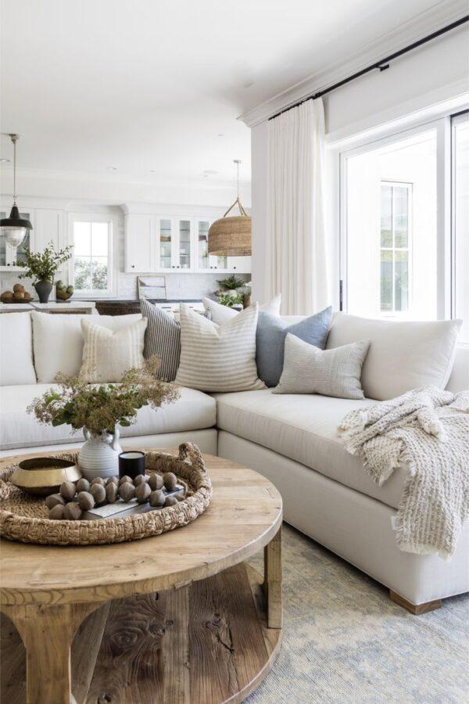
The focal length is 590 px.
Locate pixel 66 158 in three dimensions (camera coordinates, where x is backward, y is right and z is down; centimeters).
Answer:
(-731, -210, -241)

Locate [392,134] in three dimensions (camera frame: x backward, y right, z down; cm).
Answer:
(-420, 113, -156)

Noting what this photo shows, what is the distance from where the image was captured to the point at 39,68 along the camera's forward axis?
4.49m

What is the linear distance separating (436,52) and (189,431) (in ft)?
8.85

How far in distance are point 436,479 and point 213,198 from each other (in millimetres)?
7804

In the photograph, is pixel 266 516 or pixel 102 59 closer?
pixel 266 516

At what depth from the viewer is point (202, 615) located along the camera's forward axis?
1.72m

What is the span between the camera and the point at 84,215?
28.4ft

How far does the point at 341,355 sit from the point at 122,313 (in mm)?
3560

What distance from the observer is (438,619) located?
184cm

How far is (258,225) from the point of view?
5.57 m

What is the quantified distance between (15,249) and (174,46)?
4.76 meters

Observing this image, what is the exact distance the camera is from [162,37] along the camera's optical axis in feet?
12.9

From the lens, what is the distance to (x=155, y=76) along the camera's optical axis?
4.61 m

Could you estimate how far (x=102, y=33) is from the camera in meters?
3.88

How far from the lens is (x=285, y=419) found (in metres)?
2.62

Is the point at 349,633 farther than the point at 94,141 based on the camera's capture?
No

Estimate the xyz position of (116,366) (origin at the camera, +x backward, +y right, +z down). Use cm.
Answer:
(-341, -68, 8)

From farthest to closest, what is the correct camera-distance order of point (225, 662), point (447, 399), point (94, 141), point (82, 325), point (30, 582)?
point (94, 141) > point (82, 325) > point (447, 399) > point (225, 662) > point (30, 582)

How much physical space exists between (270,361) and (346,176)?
2.15 m

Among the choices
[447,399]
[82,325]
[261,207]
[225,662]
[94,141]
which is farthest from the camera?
[94,141]

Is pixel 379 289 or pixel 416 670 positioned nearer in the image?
pixel 416 670

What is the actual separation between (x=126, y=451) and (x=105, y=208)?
7.42m
